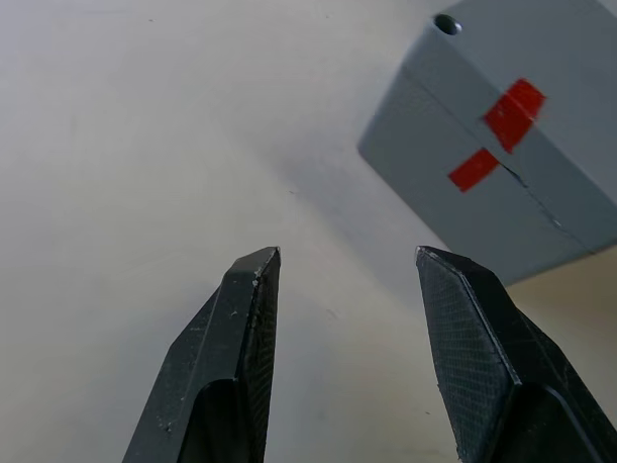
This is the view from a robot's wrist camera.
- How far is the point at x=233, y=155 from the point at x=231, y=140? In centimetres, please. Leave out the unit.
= 0.6
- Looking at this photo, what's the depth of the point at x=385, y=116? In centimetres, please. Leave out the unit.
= 13.1
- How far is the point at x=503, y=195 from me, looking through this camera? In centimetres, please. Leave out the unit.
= 11.6
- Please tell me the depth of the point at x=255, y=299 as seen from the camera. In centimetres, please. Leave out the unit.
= 6.9
